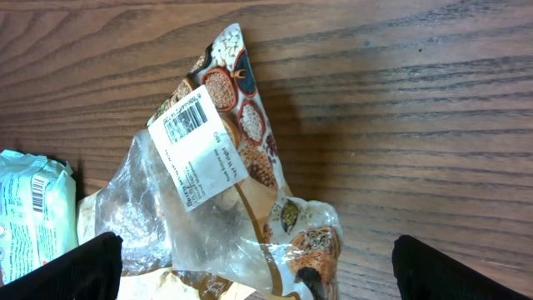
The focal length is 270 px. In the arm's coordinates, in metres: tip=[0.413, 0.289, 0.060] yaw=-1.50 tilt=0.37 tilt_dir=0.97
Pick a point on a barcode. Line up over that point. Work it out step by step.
Barcode: at (187, 120)
Spot straight below the gripper: (278, 220)
Error right in the image ~ -0.047 m
Error up in the image ~ 0.040 m
Image right, in the arm's axes = (cos(yaw), sin(yaw)) = (cos(-1.50), sin(-1.50)) = (0.071, -0.997)
Image up, in the arm's axes = (-sin(yaw), cos(yaw)) = (0.997, 0.071)
Move = error right * image right + error up * image up = -0.047 * (0.071, -0.997) + 0.040 * (0.997, 0.071) = (0.037, 0.050) m
Goal = tip + move = (0.413, 0.289) + (0.037, 0.050) = (0.450, 0.339) m
Distance to move = sqrt(0.037**2 + 0.050**2) = 0.062 m
Already lined up (within 0.02 m)? 0.062 >= 0.02, so no
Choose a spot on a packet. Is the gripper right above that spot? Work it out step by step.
Packet: at (37, 187)
Spot straight below the gripper: (278, 220)
Error right in the image ~ -0.185 m
Error up in the image ~ -0.014 m (as if seen from straight overhead; perspective puts the point's pixel above the landing spot)
Image right, in the arm's axes = (cos(yaw), sin(yaw)) = (cos(-1.50), sin(-1.50)) = (0.071, -0.997)
Image up, in the arm's axes = (-sin(yaw), cos(yaw)) = (0.997, 0.071)
Move = error right * image right + error up * image up = -0.185 * (0.071, -0.997) + (-0.014) * (0.997, 0.071) = (-0.027, 0.183) m
Goal = tip + move = (0.413, 0.289) + (-0.027, 0.183) = (0.386, 0.472) m
Distance to move = sqrt((-0.027)**2 + 0.183**2) = 0.185 m
Lined up (within 0.02 m)? 0.185 >= 0.02, so no
